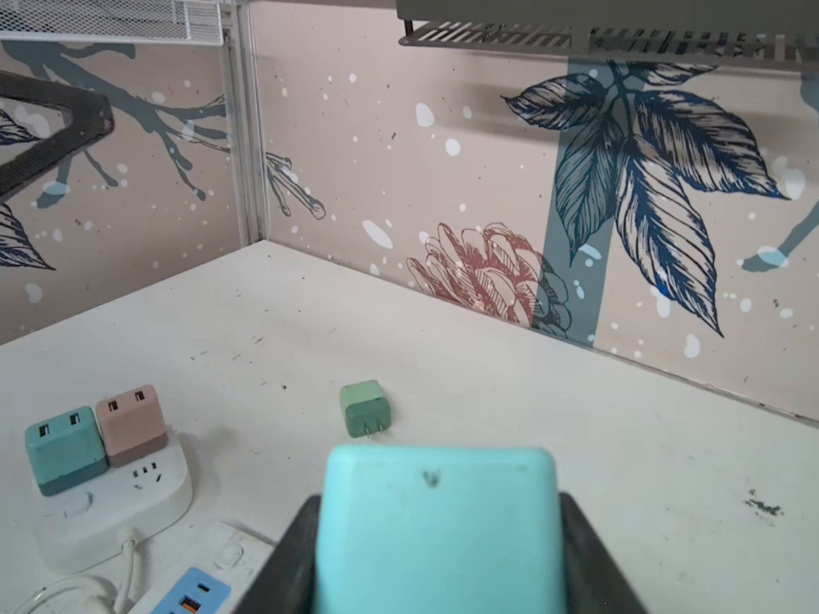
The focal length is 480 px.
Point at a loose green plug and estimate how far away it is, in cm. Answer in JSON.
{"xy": [364, 408], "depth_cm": 45.3}
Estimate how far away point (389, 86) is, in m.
0.71
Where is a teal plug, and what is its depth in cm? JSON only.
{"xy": [64, 449], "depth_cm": 34.3}
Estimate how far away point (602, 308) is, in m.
0.63
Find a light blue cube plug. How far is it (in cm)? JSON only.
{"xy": [438, 555], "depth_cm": 7.4}
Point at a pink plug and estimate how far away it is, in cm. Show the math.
Location: (130, 423)
Edge pixels: (121, 394), (141, 457)
Span in pixels = sqrt((141 - 121)**2 + (457 - 394)**2) = 66 px
True span ~ 5.0 cm
Distance = focal length * true span / span in pixels = 480 * 5.0 / 66 = 36.4 cm
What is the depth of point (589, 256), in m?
0.63
